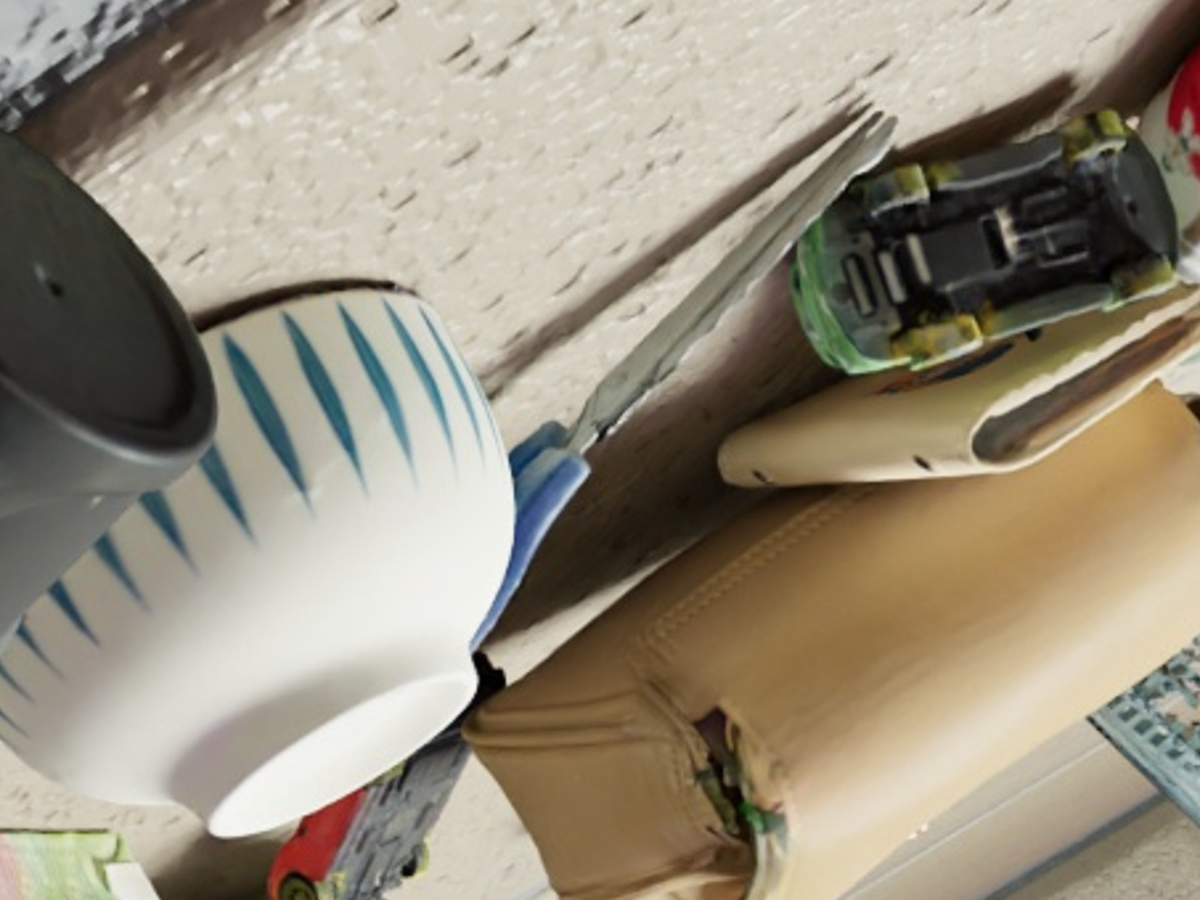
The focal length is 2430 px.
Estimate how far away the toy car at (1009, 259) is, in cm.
53.5
